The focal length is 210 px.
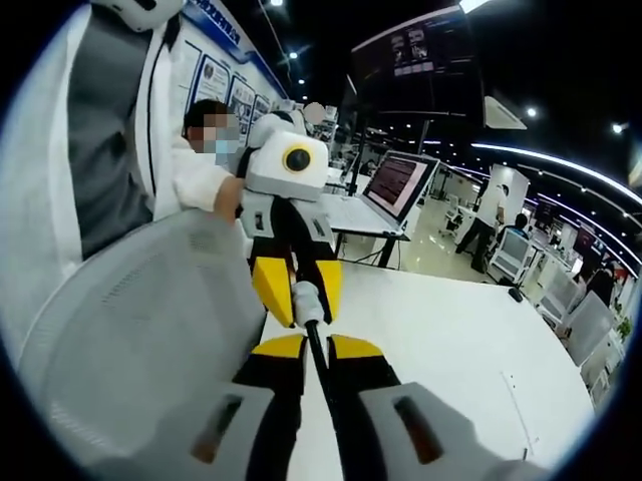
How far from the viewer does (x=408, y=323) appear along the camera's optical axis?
45.8 cm

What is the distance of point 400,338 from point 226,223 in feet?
1.39

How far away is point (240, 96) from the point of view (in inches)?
86.18

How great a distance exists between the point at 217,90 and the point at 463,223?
14.477ft

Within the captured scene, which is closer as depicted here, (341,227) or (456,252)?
(341,227)

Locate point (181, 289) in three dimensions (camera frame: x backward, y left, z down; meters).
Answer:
(-0.222, 0.178, 0.061)

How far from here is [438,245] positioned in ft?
11.13

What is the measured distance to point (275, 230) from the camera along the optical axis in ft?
0.56

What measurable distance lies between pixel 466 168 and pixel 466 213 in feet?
7.34

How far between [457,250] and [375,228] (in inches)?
138.55

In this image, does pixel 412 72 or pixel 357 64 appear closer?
pixel 412 72

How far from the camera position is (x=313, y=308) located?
127mm

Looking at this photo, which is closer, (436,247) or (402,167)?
(402,167)

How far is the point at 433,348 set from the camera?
0.39m

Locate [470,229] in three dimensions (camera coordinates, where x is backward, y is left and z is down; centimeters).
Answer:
(-295.4, -258.1, -19.9)

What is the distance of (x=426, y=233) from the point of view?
3.84m

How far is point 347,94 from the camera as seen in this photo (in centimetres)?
114.8

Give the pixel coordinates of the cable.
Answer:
(319,366)
